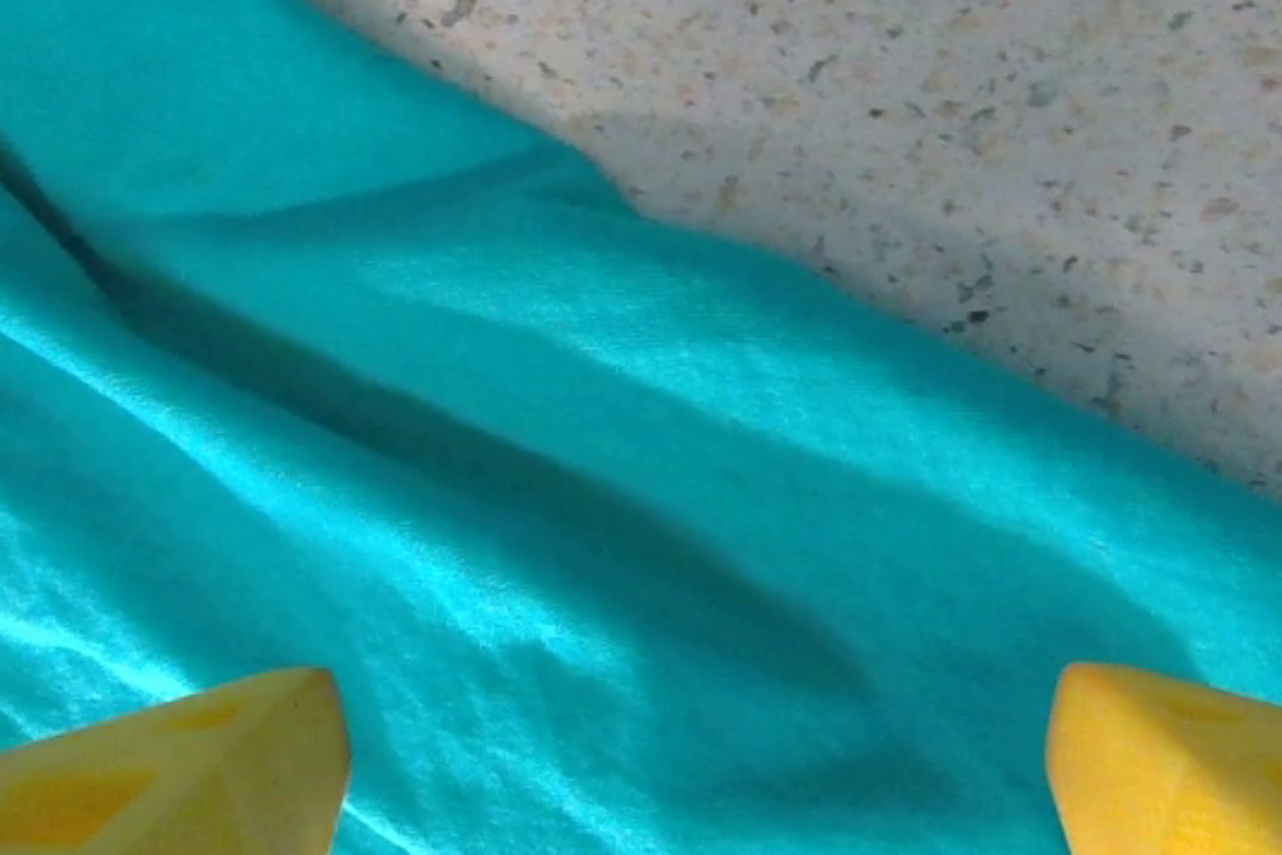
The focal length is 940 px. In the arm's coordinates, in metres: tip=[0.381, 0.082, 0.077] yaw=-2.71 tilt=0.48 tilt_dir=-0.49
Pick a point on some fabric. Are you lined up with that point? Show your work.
Fabric: pixel (696, 583)
Spot straight below the gripper: (808, 552)
Offset right in the picture ~ -0.019 m
Offset up in the picture ~ -0.006 m
Picture right, in the arm's axes = (cos(yaw), sin(yaw)) = (cos(-2.71), sin(-2.71)) = (-0.908, -0.418)
Picture up, in the arm's axes = (-sin(yaw), cos(yaw)) = (0.418, -0.908)
Move = offset right * picture right + offset up * picture up = -0.019 * (-0.908, -0.418) + (-0.006) * (0.418, -0.908) = (0.015, 0.013) m
Goal = tip + move = (0.381, 0.082) + (0.015, 0.013) = (0.396, 0.095) m
Distance to move = sqrt(0.015**2 + 0.013**2) = 0.01985 m
Lined up (within 0.02 m)? 0.01985 < 0.02, so yes
